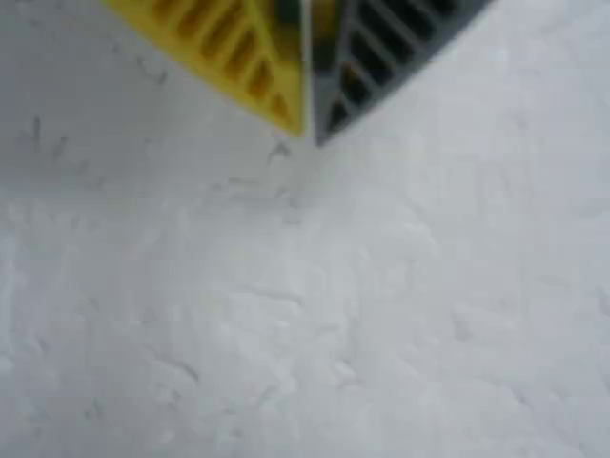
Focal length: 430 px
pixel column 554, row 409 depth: 14 centimetres.
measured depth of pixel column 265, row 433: 15 centimetres.
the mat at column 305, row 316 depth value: 16 centimetres.
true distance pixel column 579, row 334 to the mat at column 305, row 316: 10 centimetres.
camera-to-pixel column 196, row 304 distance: 16 centimetres.
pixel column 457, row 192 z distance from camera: 17 centimetres.
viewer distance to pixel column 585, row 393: 15 centimetres.
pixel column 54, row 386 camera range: 15 centimetres.
